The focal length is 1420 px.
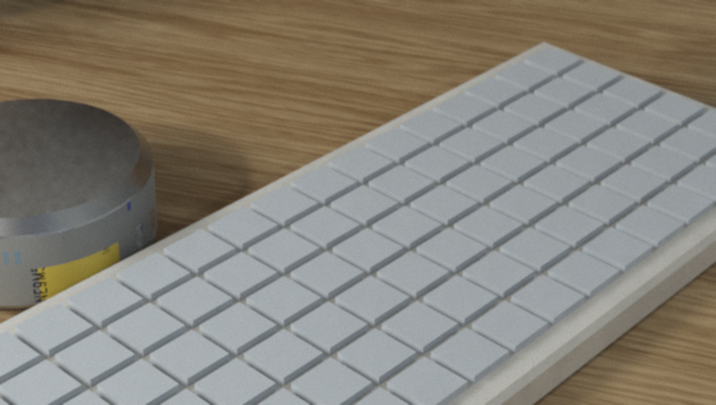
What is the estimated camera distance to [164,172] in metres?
0.522

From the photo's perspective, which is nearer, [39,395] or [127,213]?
[39,395]

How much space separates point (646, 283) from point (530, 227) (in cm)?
4.5

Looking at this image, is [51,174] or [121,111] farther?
[121,111]

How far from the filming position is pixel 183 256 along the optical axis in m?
0.447

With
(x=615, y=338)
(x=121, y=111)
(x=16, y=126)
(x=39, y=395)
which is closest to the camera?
(x=39, y=395)

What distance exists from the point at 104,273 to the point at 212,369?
6.1cm

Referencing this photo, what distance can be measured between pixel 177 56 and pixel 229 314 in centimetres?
20.8

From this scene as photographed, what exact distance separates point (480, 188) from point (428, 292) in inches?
2.38

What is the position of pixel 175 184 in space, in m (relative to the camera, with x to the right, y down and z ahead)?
(-0.066, -0.007, 0.516)

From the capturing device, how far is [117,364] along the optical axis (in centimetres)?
40.1

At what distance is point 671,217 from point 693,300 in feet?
0.101

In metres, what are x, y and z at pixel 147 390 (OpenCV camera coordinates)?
(-0.058, 0.052, 0.392)

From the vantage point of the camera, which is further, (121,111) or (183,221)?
(121,111)

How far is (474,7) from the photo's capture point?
652 millimetres

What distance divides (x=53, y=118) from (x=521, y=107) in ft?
0.570

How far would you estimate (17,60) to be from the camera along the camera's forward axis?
0.597 meters

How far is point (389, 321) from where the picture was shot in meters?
0.420

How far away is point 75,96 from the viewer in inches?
22.46

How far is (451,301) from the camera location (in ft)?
1.410

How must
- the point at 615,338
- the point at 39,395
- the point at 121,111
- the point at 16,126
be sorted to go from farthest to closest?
the point at 121,111
the point at 16,126
the point at 615,338
the point at 39,395

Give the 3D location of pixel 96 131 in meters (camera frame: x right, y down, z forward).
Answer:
(-0.088, -0.024, 0.477)

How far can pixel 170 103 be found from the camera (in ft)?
1.862
